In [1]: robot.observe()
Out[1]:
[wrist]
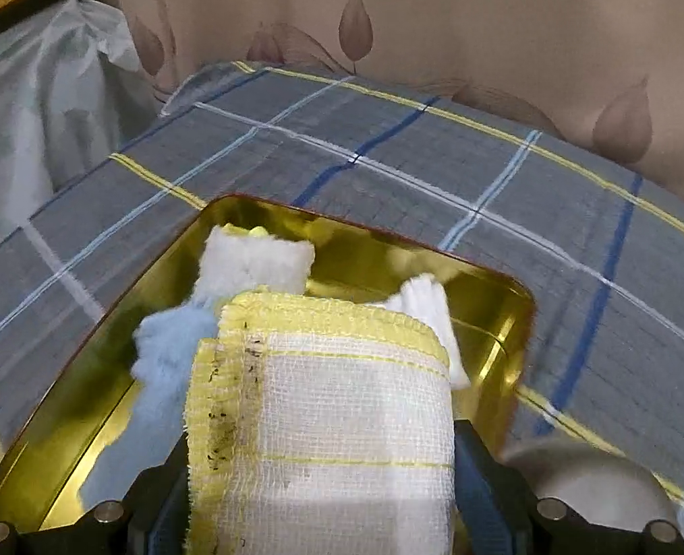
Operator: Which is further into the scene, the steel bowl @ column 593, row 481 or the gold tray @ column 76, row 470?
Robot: gold tray
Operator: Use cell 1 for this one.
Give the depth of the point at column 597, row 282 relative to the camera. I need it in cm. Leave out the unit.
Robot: 23.3
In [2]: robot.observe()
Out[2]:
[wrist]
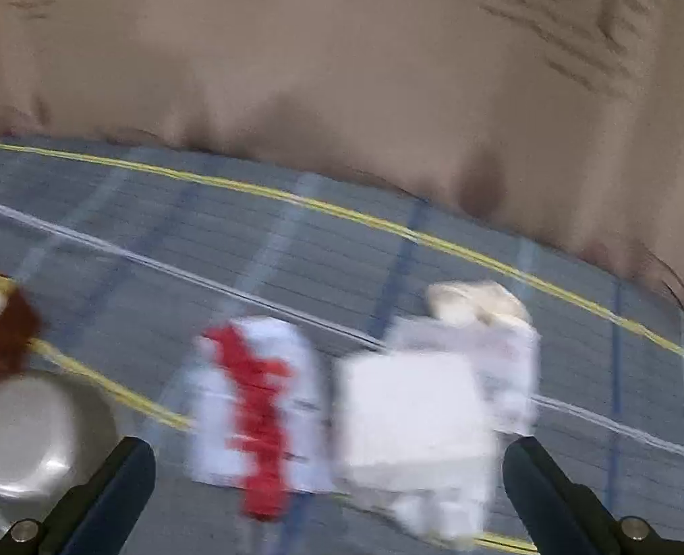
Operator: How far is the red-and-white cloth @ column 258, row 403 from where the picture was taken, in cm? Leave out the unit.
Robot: 22.8
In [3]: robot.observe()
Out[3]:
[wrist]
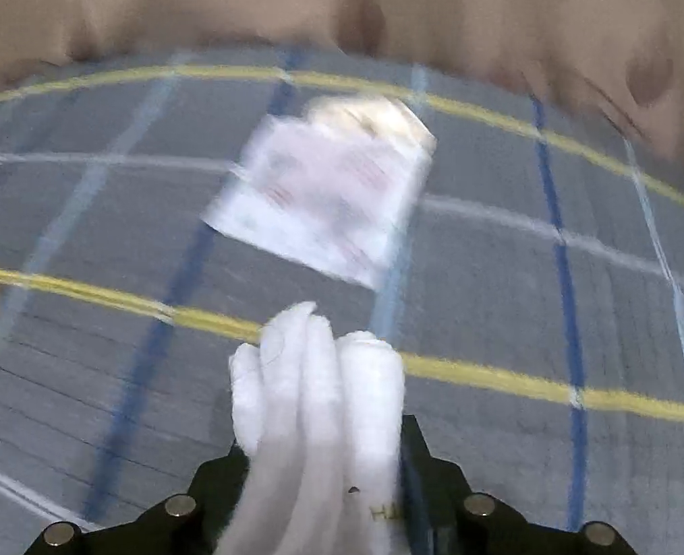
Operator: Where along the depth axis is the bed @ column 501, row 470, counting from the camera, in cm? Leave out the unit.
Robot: 15.2
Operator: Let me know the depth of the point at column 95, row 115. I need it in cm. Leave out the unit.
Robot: 29.0
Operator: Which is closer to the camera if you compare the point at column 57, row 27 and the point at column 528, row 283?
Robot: point at column 528, row 283
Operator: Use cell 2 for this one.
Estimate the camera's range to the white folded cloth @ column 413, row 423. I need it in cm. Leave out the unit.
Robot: 17.4
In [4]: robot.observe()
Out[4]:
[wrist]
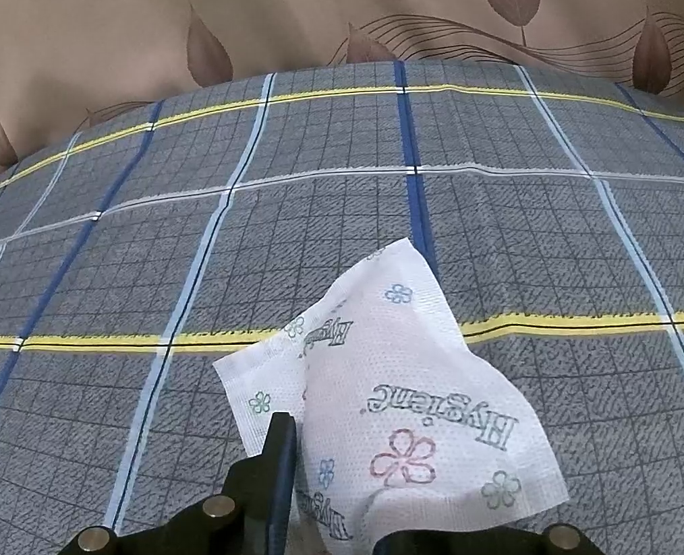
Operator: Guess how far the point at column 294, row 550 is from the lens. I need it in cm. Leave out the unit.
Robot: 8.9
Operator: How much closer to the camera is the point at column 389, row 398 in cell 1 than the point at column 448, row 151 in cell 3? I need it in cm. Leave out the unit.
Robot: 17.4
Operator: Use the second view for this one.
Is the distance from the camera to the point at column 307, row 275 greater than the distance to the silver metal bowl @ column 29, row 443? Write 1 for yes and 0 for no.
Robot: 1
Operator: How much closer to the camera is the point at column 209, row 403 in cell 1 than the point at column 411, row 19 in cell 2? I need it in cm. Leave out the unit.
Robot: 17.7
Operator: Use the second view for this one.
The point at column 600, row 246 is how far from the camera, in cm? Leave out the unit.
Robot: 34.5
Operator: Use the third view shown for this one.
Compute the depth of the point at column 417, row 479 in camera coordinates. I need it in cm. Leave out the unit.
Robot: 8.4
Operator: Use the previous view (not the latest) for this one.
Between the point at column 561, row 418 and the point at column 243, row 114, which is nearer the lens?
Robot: point at column 561, row 418
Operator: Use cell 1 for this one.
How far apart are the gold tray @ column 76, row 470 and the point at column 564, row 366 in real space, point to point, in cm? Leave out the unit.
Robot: 26.2
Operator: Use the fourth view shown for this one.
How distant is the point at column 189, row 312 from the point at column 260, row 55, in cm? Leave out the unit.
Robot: 25.2
